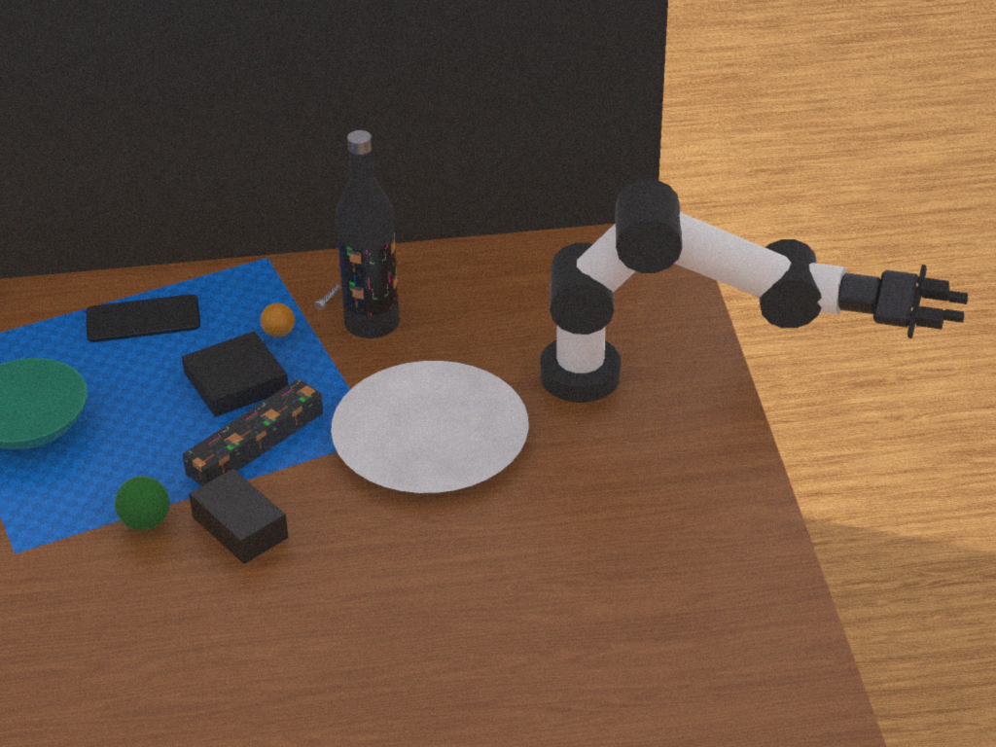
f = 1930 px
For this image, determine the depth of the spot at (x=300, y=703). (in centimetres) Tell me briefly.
Approximately 214 cm.

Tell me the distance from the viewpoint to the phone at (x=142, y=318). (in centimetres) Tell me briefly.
Roughly 265 cm from the viewpoint.

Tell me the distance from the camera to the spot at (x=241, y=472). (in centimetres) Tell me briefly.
About 242 cm from the camera.

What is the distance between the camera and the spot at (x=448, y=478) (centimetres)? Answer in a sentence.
The depth is 240 cm.

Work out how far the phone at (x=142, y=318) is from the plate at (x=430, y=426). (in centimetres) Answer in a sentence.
It comes to 46 cm.

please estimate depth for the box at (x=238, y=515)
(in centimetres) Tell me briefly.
Estimated at 231 cm.

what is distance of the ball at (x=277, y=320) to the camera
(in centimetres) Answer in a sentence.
It's roughly 259 cm from the lens.

